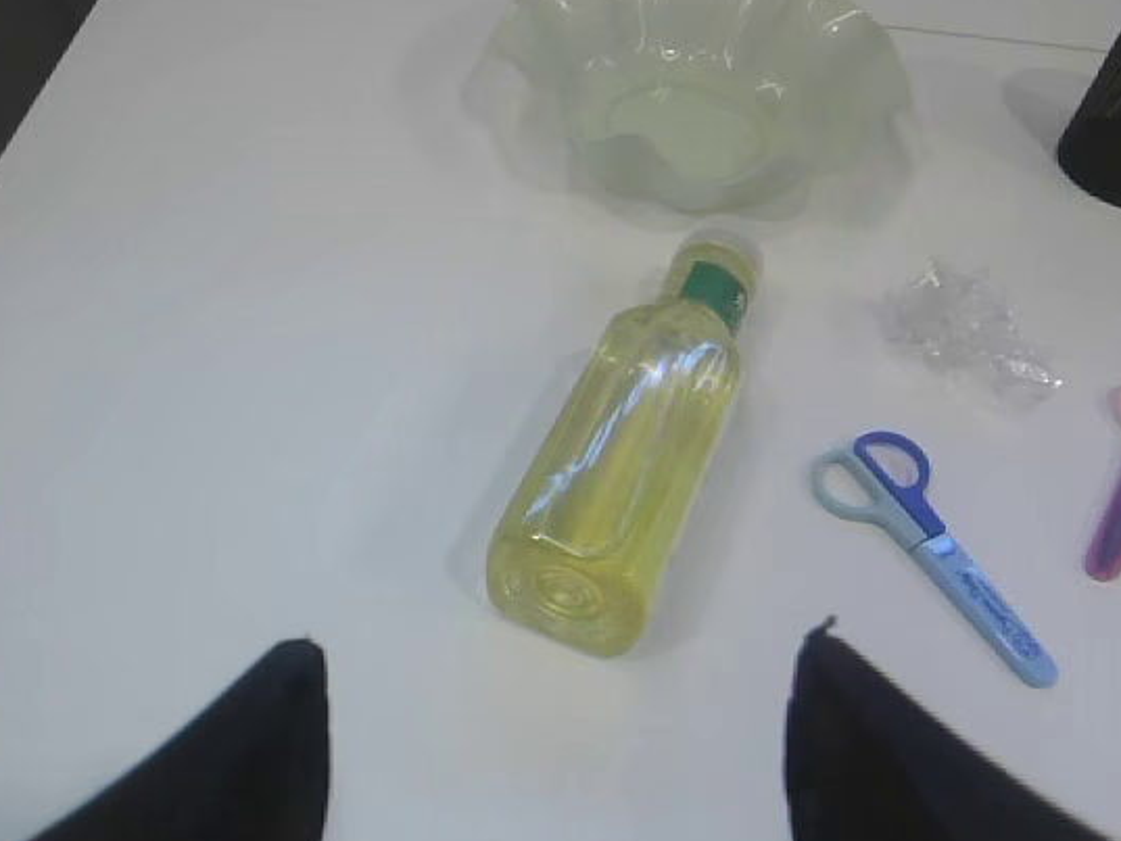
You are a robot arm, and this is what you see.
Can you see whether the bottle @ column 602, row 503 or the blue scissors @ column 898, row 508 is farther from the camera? That's the blue scissors.
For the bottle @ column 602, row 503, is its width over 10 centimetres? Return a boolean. False
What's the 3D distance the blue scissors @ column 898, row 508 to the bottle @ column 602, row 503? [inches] Around 5.8 inches.
